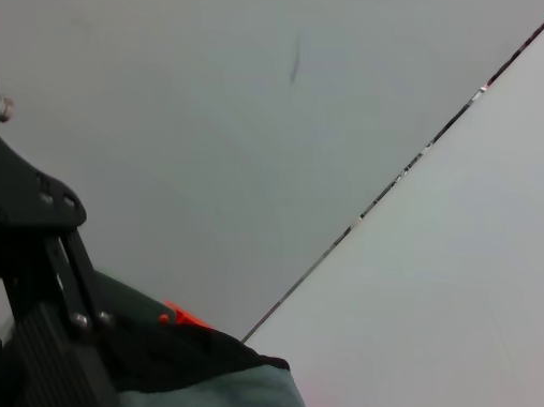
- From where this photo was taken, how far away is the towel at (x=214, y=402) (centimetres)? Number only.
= 45.3
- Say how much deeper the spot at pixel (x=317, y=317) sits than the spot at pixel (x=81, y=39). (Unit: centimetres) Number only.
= 10.1
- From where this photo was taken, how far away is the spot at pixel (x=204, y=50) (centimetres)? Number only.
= 59.1
